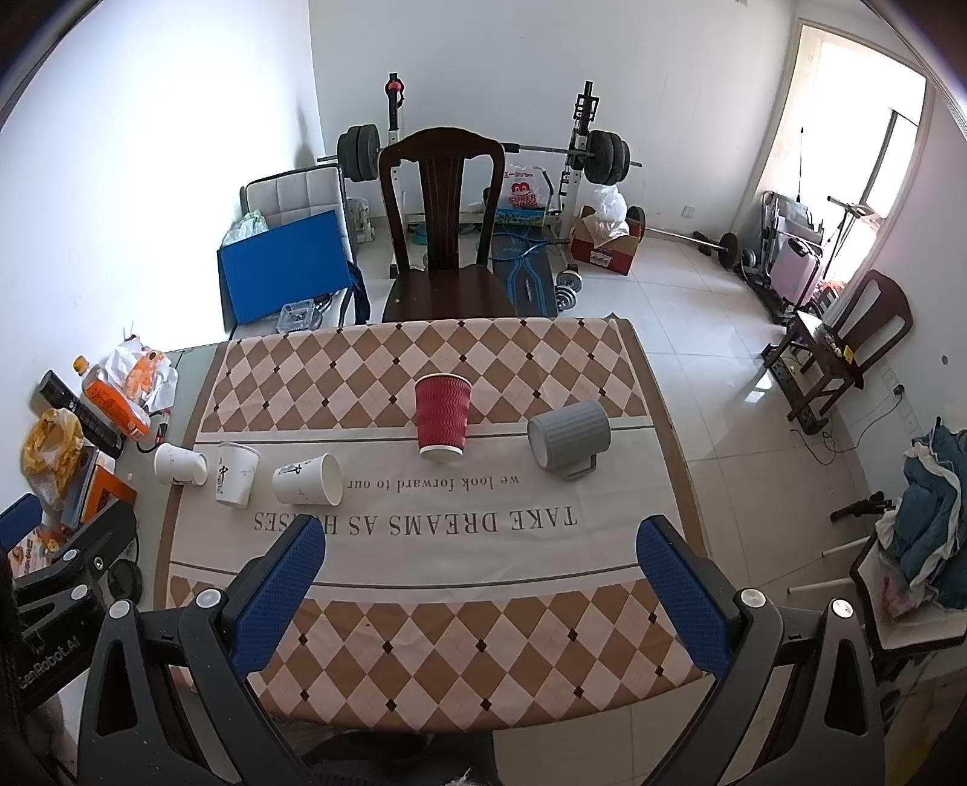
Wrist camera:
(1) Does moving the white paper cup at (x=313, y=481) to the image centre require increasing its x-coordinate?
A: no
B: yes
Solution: B: yes
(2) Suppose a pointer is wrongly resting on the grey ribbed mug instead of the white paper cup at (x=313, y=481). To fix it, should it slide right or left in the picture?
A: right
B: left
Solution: B: left
